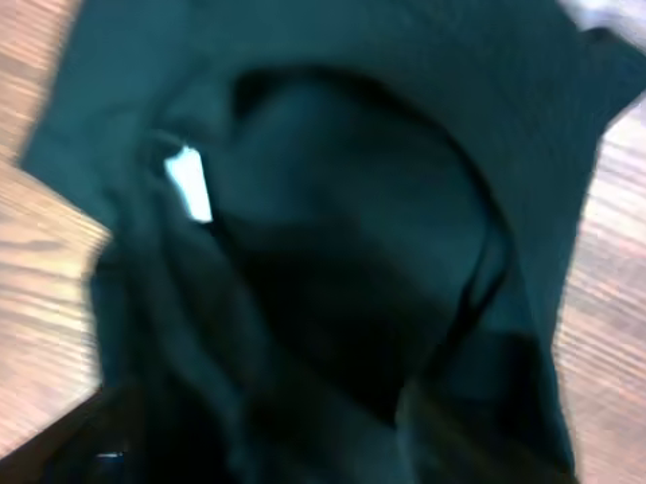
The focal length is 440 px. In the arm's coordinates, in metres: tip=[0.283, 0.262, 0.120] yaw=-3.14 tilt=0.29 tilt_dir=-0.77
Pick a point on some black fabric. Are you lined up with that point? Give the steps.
Black fabric: pixel (323, 328)
Spot straight below the gripper: (325, 256)
Offset right in the picture ≈ 0.000 m
Offset up in the picture ≈ -0.038 m
Picture right, in the arm's axes = (cos(yaw), sin(yaw)) = (cos(-3.14), sin(-3.14)) = (-1.000, -0.002)
Picture up, in the arm's axes = (-sin(yaw), cos(yaw)) = (0.002, -1.000)
Move = offset right × picture right + offset up × picture up = 0.000 × (-1.000, -0.002) + (-0.038) × (0.002, -1.000) = (0.000, 0.038) m
Goal = tip + move = (0.283, 0.262) + (0.000, 0.038) = (0.283, 0.300) m
Distance to move = √(0.000² + 0.038²) = 0.038 m
Lined up (within 0.02 m)? 0.038 ≥ 0.02, so no
